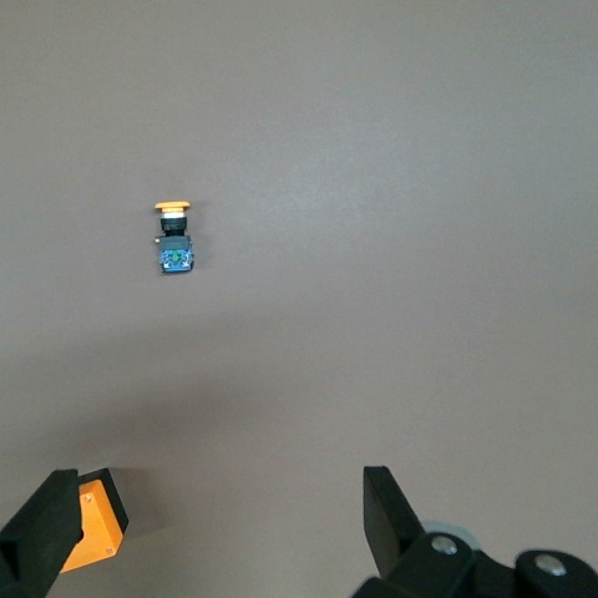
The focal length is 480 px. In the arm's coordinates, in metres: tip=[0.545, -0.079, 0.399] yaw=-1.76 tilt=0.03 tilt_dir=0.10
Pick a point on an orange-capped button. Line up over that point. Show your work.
Orange-capped button: at (173, 238)
Where the gripper would land: (243, 322)
Offset right in the picture ≈ -0.075 m
Offset up in the picture ≈ 0.097 m
Picture right, in the arm's axes = (cos(yaw), sin(yaw)) = (cos(-1.76), sin(-1.76)) = (-0.188, -0.982)
Picture up, in the arm's axes = (-sin(yaw), cos(yaw)) = (0.982, -0.188)
Move = offset right × picture right + offset up × picture up = -0.075 × (-0.188, -0.982) + 0.097 × (0.982, -0.188) = (0.109, 0.055) m
Target = tip + move = (0.545, -0.079) + (0.109, 0.055) = (0.654, -0.024) m
Distance to move = √(0.109² + 0.055²) = 0.122 m
Lined up already (within 0.02 m)? 0.122 ≥ 0.02, so no
